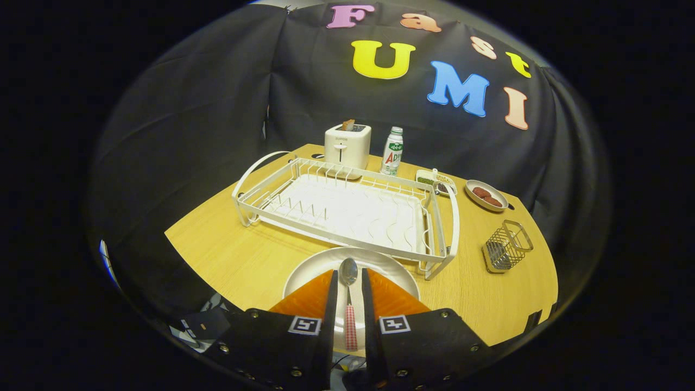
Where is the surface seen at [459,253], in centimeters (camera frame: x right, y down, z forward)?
(24.0, 13.1, 33.0)

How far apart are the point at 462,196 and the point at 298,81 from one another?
1022 millimetres

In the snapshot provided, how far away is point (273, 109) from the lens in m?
0.827

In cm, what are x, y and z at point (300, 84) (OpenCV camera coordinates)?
(-28.0, -73.0, 72.9)

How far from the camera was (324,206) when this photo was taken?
0.428 m

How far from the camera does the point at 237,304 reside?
0.623 feet

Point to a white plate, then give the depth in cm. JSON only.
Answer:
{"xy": [305, 271], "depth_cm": 24.9}

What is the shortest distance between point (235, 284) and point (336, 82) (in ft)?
3.275

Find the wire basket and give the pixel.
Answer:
(506, 246)

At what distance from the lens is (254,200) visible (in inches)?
15.74

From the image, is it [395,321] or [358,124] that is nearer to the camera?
[395,321]

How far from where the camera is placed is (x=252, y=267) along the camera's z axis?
0.260m

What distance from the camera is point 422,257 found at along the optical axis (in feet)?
0.825

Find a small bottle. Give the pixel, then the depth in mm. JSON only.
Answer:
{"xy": [392, 151], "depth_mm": 523}

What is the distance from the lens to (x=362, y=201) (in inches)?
18.07

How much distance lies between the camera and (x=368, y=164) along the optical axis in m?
0.687

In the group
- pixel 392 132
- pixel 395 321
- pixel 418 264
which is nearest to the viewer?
pixel 395 321

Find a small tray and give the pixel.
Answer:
(436, 181)

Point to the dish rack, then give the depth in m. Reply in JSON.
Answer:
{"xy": [347, 212], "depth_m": 0.418}

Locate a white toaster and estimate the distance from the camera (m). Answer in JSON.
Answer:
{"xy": [347, 146], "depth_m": 0.482}

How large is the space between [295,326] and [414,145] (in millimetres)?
944

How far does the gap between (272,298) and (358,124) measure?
2.927 feet
